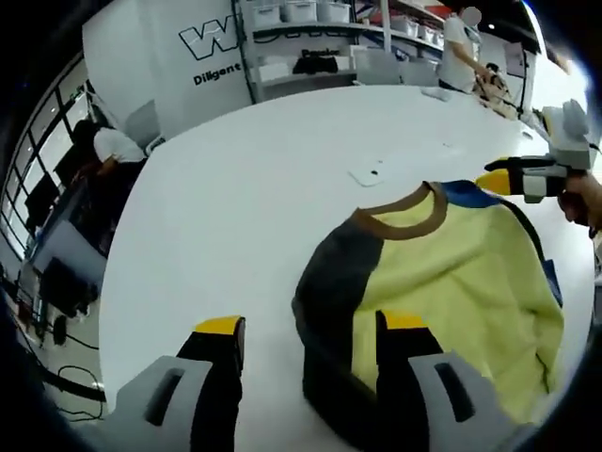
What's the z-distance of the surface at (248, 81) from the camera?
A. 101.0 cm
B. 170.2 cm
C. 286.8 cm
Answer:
B. 170.2 cm
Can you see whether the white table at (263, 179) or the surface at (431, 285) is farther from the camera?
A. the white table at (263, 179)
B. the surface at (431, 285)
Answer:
A. the white table at (263, 179)
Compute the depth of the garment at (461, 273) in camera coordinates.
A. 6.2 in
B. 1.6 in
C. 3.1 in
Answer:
A. 6.2 in
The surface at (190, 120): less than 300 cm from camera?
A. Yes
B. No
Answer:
A. Yes
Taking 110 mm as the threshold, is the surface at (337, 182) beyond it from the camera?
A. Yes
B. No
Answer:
A. Yes
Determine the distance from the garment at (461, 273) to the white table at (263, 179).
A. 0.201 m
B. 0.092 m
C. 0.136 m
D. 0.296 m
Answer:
D. 0.296 m
